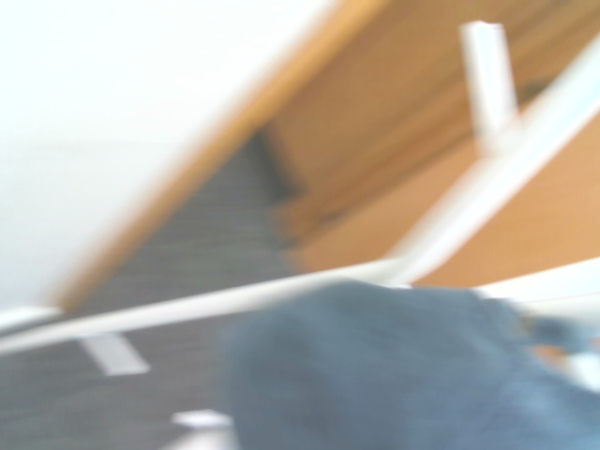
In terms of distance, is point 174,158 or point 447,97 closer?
point 174,158

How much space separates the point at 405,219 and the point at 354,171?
19.1cm

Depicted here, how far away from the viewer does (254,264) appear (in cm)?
130.8

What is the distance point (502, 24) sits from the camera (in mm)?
1242

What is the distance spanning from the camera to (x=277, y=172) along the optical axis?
5.039 ft

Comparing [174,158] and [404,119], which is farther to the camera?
[404,119]

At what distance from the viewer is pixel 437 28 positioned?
132.5cm

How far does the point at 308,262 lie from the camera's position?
4.899 feet

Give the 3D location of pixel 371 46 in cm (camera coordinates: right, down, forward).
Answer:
(17.6, -43.4, 142.7)

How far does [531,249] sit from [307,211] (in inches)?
22.15

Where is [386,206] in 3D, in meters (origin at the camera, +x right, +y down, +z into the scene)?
(0.204, -0.031, 1.359)

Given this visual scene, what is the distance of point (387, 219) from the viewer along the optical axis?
135.5 centimetres

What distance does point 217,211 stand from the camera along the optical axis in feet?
4.258

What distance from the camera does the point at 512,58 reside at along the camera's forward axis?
125.8cm

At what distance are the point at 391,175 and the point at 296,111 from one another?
350 millimetres

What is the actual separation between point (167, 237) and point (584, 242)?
2.766 ft
